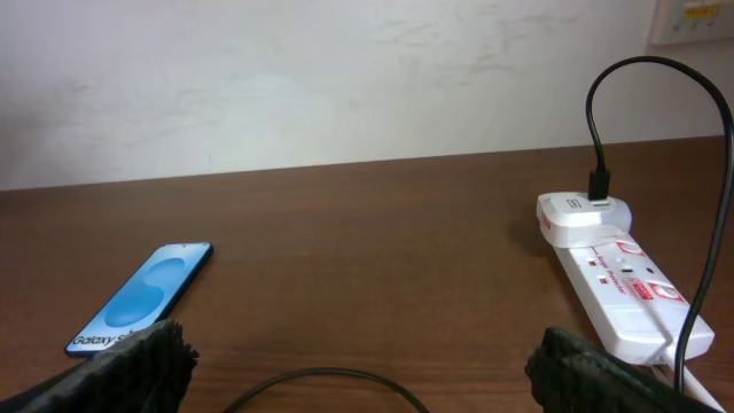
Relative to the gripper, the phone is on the left.
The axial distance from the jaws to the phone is 0.220 m.
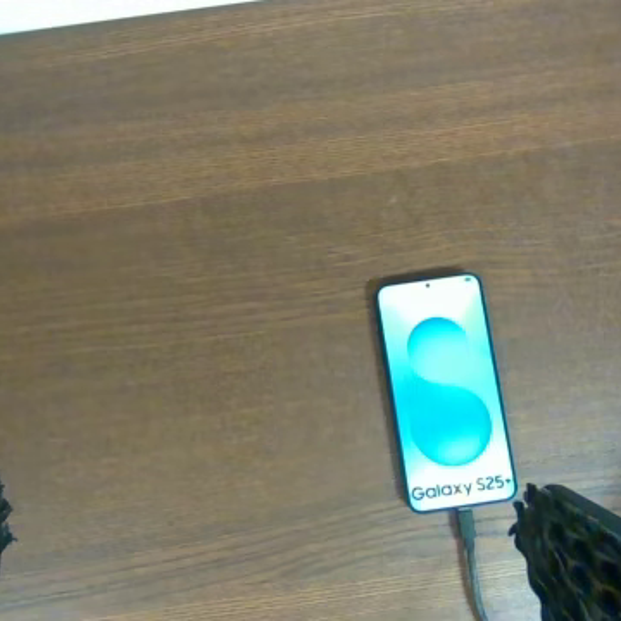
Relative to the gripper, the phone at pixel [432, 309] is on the right.
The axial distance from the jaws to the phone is 0.285 m.
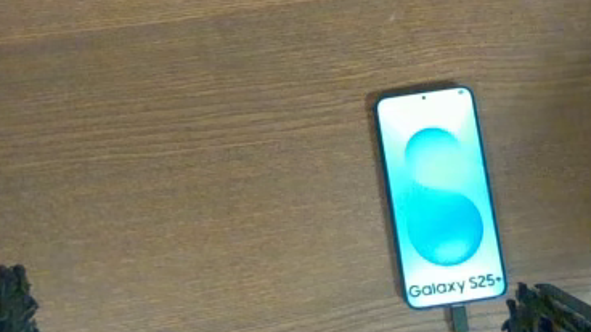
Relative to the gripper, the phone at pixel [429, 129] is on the right.
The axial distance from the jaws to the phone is 0.282 m.
